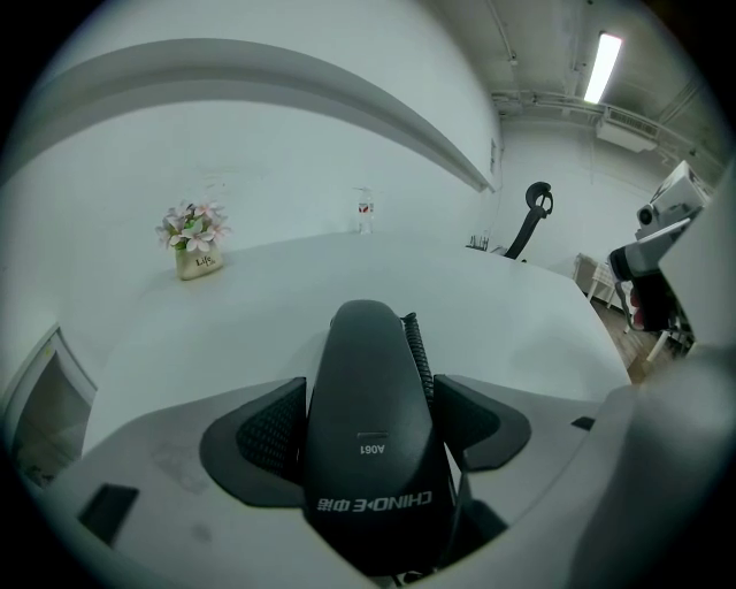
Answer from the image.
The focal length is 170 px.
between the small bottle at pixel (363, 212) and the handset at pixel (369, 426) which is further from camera The small bottle.
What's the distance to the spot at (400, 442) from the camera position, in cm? 6 cm.
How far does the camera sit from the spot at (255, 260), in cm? 43 cm.
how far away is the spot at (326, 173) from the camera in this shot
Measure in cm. 69 cm.
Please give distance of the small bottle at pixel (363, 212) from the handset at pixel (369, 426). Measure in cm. 82 cm.
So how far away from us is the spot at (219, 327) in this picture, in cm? 18 cm.
